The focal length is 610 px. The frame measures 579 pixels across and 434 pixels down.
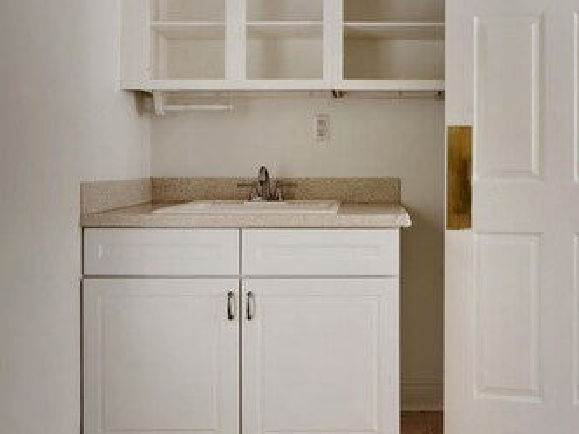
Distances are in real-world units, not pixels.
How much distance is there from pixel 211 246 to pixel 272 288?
0.26m

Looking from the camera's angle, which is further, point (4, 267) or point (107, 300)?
point (107, 300)

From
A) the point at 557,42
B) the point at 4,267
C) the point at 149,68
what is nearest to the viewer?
the point at 4,267

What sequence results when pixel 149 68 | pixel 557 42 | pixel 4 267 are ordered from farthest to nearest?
1. pixel 149 68
2. pixel 557 42
3. pixel 4 267

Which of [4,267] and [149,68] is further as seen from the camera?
[149,68]

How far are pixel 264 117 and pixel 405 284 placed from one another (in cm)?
102

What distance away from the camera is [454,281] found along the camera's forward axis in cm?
232

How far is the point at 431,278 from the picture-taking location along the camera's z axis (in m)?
2.83

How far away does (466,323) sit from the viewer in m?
2.32

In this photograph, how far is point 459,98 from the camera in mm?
2256

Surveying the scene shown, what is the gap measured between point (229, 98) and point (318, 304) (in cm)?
113

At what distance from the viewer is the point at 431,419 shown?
2756 millimetres

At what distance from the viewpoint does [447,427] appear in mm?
2368

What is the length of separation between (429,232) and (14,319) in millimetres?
1714

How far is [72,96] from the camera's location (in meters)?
2.16

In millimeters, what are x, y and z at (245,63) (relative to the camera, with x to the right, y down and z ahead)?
(-181, -639, 2541)

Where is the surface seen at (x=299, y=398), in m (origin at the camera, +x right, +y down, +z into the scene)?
(0.04, 0.64, 2.24)

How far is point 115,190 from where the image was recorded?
2.51 metres

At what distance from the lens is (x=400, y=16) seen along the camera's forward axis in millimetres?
2735

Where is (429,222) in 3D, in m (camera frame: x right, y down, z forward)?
(0.65, 0.02, 2.79)

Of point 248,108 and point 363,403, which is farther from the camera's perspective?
point 248,108

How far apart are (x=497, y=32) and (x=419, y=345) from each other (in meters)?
1.47

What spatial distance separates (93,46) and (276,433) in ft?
5.10
